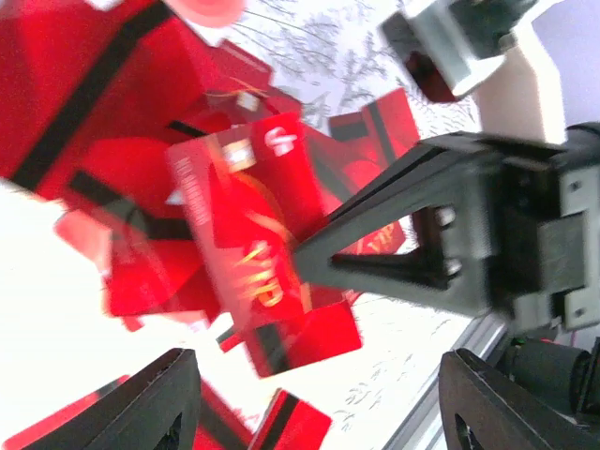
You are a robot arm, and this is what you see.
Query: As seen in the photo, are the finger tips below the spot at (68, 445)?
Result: no
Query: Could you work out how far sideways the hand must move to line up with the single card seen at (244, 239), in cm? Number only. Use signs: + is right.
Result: -3.1
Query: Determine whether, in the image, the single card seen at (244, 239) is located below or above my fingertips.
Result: above
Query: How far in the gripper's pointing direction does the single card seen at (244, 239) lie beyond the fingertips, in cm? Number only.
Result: 7.6
